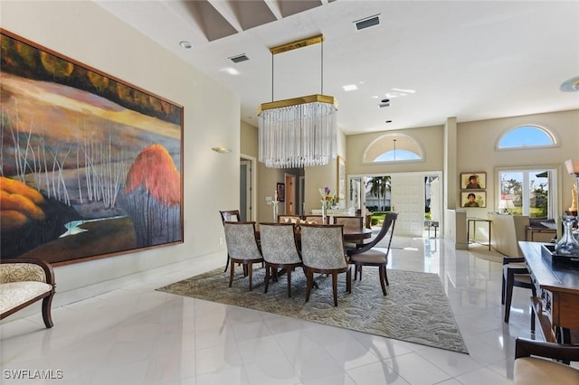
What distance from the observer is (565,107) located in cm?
650

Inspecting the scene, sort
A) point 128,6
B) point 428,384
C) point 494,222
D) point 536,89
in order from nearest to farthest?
1. point 428,384
2. point 128,6
3. point 536,89
4. point 494,222

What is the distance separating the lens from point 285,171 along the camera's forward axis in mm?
9016

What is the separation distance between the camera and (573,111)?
6.69 m

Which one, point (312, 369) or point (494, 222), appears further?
point (494, 222)

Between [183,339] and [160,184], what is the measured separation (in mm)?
2409

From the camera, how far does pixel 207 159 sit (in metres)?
4.93

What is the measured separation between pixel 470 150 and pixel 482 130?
0.61m

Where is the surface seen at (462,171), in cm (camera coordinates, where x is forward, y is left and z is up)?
(765, -502, 62)

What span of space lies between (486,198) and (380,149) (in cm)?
332

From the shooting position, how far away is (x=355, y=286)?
3.52 metres

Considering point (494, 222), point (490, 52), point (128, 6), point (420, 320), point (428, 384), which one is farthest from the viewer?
point (494, 222)

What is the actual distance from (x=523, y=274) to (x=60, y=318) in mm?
4355

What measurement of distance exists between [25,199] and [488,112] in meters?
8.95

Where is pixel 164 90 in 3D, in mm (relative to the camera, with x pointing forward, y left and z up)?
(4043, 1917, 1557)

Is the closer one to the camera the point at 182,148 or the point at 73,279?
the point at 73,279

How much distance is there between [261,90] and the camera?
5469mm

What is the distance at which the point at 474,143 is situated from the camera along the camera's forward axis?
754 centimetres

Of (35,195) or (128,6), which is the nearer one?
(35,195)

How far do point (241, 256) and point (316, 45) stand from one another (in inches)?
125

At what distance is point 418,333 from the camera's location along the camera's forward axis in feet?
7.45

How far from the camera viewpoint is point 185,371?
177 centimetres

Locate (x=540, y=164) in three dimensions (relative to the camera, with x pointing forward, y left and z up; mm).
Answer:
(6930, -6584, 747)
